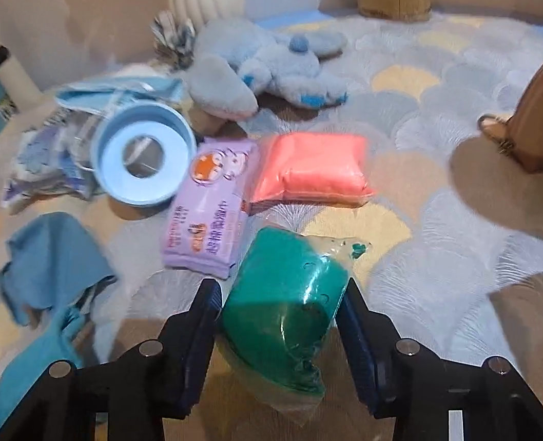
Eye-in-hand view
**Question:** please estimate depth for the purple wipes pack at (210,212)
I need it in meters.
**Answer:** The camera is 0.164 meters from the purple wipes pack at (210,212).

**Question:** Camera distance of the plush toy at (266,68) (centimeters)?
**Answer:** The plush toy at (266,68) sits about 20.1 centimeters away.

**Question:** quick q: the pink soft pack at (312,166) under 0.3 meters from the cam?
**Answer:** yes

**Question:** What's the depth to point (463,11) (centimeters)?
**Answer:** The camera is 30.5 centimeters from point (463,11).

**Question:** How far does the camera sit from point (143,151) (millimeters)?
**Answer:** It's about 197 millimeters away.

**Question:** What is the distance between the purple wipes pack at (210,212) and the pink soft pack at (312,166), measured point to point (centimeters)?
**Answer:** About 5.9 centimeters, straight-line.

